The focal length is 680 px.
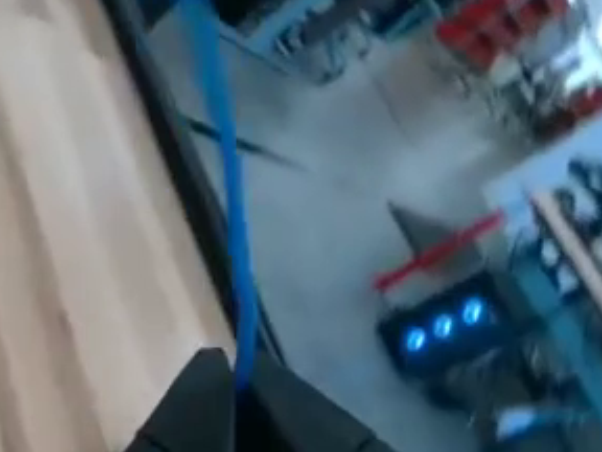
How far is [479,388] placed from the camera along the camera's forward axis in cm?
320.5

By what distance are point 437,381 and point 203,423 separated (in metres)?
2.94

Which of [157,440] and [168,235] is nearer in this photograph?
[157,440]

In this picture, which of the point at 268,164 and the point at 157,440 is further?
the point at 268,164

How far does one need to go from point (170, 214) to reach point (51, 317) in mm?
156

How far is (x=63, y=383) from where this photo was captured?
303mm

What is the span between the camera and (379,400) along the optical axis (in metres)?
2.44

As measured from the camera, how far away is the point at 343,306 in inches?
103.11

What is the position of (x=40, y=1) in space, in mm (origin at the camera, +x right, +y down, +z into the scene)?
(-190, -165, 473)

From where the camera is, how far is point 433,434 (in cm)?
267.5

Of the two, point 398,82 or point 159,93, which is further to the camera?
point 398,82

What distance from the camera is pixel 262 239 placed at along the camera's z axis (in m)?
2.37

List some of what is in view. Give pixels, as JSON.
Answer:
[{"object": "single blue strand", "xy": [230, 174]}]

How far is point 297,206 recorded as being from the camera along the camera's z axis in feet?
9.14

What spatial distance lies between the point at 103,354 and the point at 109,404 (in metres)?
0.03

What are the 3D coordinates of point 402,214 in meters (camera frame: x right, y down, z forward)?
(0.528, -0.059, 3.880)

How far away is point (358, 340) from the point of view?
2.56 m

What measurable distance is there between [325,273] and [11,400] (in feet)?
7.81
